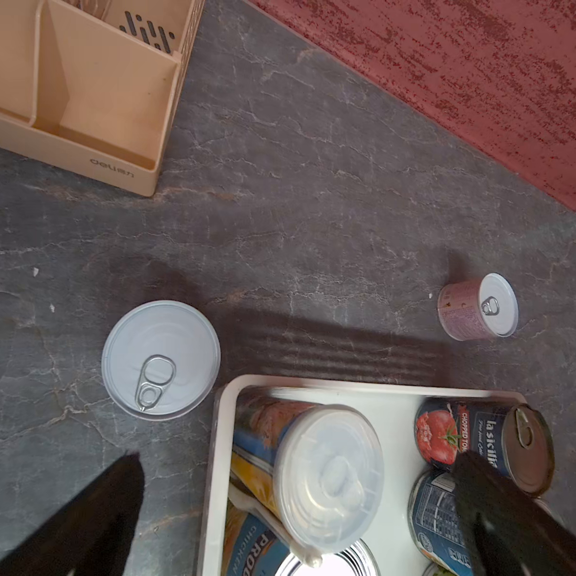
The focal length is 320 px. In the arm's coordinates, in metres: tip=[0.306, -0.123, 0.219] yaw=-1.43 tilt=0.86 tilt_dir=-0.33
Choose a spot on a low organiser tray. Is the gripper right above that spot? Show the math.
Low organiser tray: at (395, 558)
Going straight down, the gripper lands at: (184, 414)
Offset right in the picture ≈ 0.221 m
Offset up in the picture ≈ -0.141 m
Picture right, in the arm's axes = (cos(yaw), sin(yaw)) = (cos(-1.43), sin(-1.43)) = (0.140, -0.990)
Picture up, in the arm's axes = (-sin(yaw), cos(yaw)) = (0.990, 0.140)
Move = offset right × picture right + offset up × picture up = 0.221 × (0.140, -0.990) + (-0.141) × (0.990, 0.140) = (-0.109, -0.239) m
Goal = tip + move = (0.306, -0.123) + (-0.109, -0.239) = (0.197, -0.362) m
Length of the move = √((-0.109)² + (-0.239)²) = 0.263 m
Lined up (within 0.02 m)? 0.263 ≥ 0.02, so no
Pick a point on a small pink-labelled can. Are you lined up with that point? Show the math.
Small pink-labelled can: at (479, 306)
Going straight down, the gripper lands at: (184, 414)
Offset right in the picture ≈ 0.321 m
Offset up in the picture ≈ 0.104 m
Picture right, in the arm's axes = (cos(yaw), sin(yaw)) = (cos(-1.43), sin(-1.43)) = (0.140, -0.990)
Picture up, in the arm's axes = (-sin(yaw), cos(yaw)) = (0.990, 0.140)
Move = offset right × picture right + offset up × picture up = 0.321 × (0.140, -0.990) + 0.104 × (0.990, 0.140) = (0.148, -0.303) m
Goal = tip + move = (0.306, -0.123) + (0.148, -0.303) = (0.454, -0.426) m
Length of the move = √(0.148² + (-0.303)²) = 0.337 m
Lined up (within 0.02 m)? 0.337 ≥ 0.02, so no
